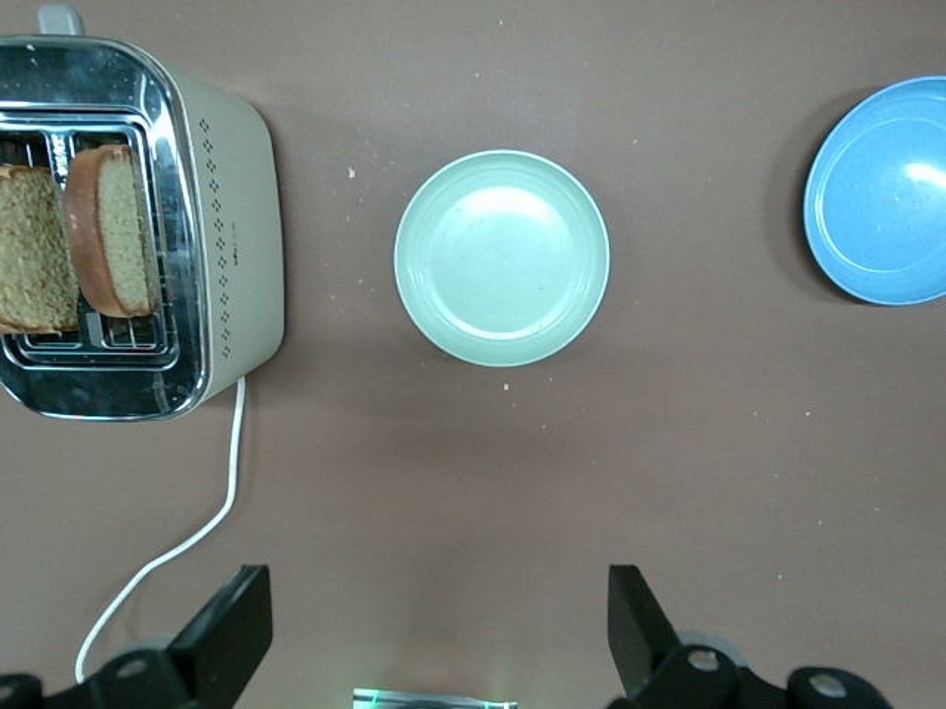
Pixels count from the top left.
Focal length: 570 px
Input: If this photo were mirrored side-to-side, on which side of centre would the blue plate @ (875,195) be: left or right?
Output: Left
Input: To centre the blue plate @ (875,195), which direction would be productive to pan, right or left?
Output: Right
